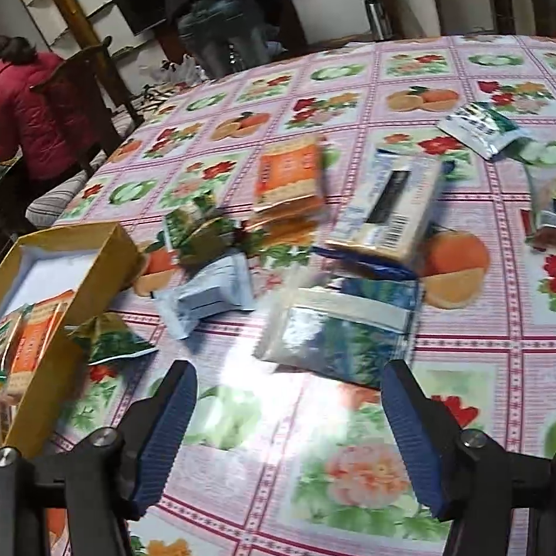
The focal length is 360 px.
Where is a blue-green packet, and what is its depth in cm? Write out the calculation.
Location: (331, 325)
Edge pixels: (273, 306), (412, 338)
Apparent size = sqrt((412 - 273)**2 + (338 - 306)**2) = 143 px
True size ~ 8.3 cm
Distance from the camera = focal length * true size / apparent size = 360 * 8.3 / 143 = 20.9 cm
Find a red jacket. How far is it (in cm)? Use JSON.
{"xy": [18, 115], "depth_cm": 101.2}
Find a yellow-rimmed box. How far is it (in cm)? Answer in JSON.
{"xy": [37, 269], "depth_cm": 39.4}
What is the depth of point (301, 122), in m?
0.40
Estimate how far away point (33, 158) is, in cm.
115.3
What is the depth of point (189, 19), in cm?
119.8
